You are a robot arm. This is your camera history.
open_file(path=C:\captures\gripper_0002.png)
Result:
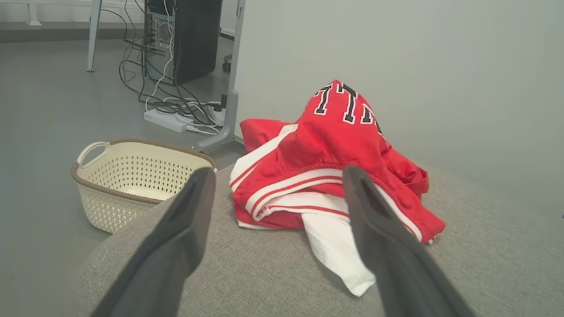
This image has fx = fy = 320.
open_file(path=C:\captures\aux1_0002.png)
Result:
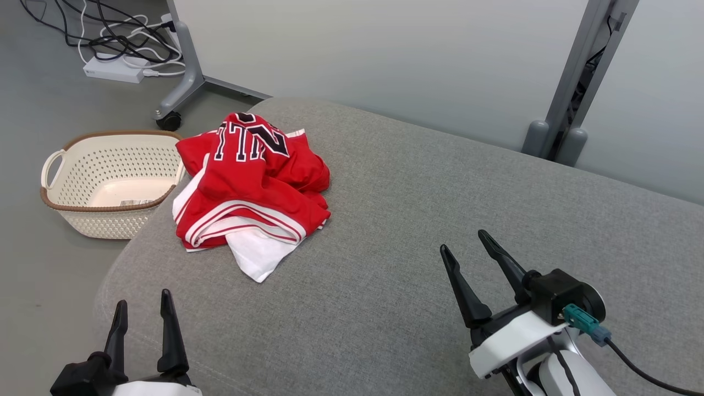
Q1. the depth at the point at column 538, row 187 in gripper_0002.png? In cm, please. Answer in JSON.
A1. {"estimate_cm": 69.1}

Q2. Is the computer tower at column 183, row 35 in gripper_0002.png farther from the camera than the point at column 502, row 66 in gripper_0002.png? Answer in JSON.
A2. {"estimate": true}

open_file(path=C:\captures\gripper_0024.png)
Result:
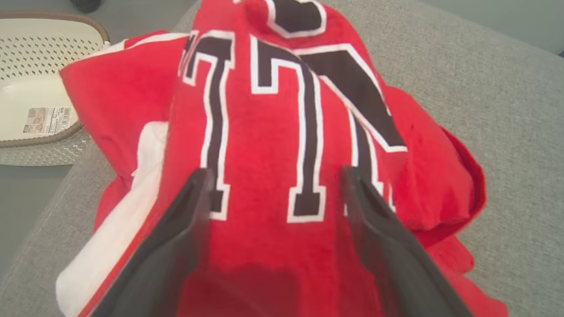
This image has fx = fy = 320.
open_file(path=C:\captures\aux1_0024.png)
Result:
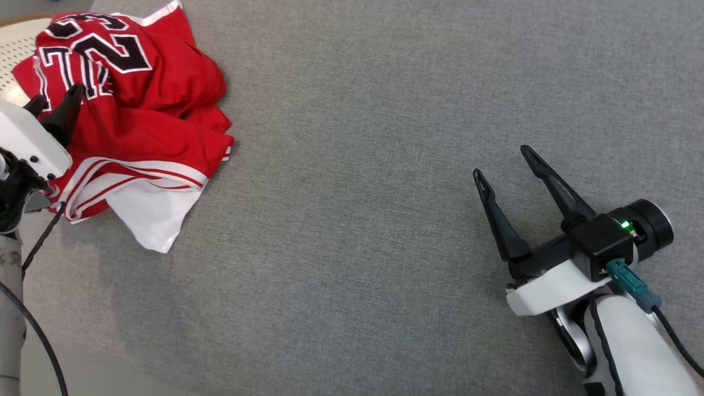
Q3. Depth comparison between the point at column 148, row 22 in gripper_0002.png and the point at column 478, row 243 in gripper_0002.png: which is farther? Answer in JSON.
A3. {"estimate": "point at column 148, row 22 in gripper_0002.png"}

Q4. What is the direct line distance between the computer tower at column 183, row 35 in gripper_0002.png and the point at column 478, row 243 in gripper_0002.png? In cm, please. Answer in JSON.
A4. {"estimate_cm": 162.4}

